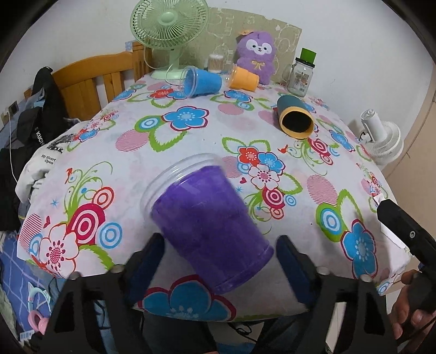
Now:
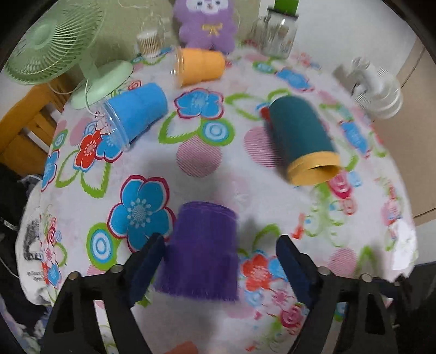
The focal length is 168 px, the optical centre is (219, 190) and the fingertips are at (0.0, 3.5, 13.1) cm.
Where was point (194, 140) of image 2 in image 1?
[230, 104]
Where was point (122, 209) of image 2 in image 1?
[175, 113]
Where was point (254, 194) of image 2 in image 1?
[258, 127]
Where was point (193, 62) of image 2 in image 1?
[241, 74]
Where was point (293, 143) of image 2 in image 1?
[284, 107]
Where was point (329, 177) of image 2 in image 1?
[308, 134]
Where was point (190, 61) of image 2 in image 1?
[240, 73]
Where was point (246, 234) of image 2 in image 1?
[247, 137]
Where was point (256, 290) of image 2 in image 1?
[246, 163]
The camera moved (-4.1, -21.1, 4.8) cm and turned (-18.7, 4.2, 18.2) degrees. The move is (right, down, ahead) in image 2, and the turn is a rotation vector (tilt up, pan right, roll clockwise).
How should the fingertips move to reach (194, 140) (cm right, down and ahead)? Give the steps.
Match in image 1: (230, 104)
Lens distortion: too large to triangulate
Depth ≈ 20.3 cm
Right of the camera ≈ -3.1 cm
Down from the camera ≈ -6.2 cm
From the fingertips = (right, down, depth) - fingertips = (-3.1, -6.2, 20.3) - (0.0, 3.5, 13.1) = (-3.1, -9.7, 7.2) cm
If I closed now, would that point be between the fingertips? no
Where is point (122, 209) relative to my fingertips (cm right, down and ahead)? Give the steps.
Match in image 1: (175, 113)
Lens distortion: too large to triangulate
Depth ≈ 17.1 cm
Right of the camera ≈ -11.3 cm
Down from the camera ≈ 2.3 cm
From the fingertips = (right, down, depth) - fingertips = (-11.3, 2.3, 17.1) - (0.0, 3.5, 13.1) = (-11.3, -1.2, 4.0) cm
If I closed now, would that point be between the fingertips? no
